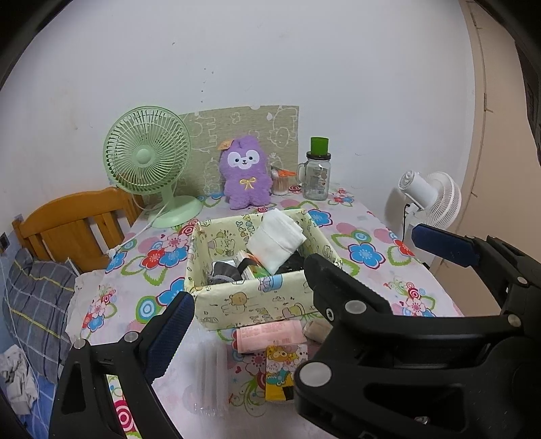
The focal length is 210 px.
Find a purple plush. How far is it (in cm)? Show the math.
Position in the image: (246, 174)
Endpoints: (223, 177), (266, 168)
Size in pixels = √((266 - 223)² + (177 - 168)²) = 44 px
Physical size ≈ 12.7 cm
Depth = focal length × physical size / size in pixels = 210 × 12.7 / 44 = 60.6 cm
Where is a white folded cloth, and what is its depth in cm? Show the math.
Position in the image: (276, 241)
Endpoints: (259, 226), (290, 255)
Size in pixels = √((290 - 259)² + (255 - 226)²) = 42 px
Physical size ≈ 7.0 cm
Depth = focal length × physical size / size in pixels = 210 × 7.0 / 42 = 35.0 cm
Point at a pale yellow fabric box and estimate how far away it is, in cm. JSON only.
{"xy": [256, 298], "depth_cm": 24.0}
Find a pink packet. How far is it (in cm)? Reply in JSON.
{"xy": [268, 334], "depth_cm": 26.3}
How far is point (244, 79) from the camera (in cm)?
49.4
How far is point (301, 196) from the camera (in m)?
0.644
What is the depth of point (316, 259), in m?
0.094
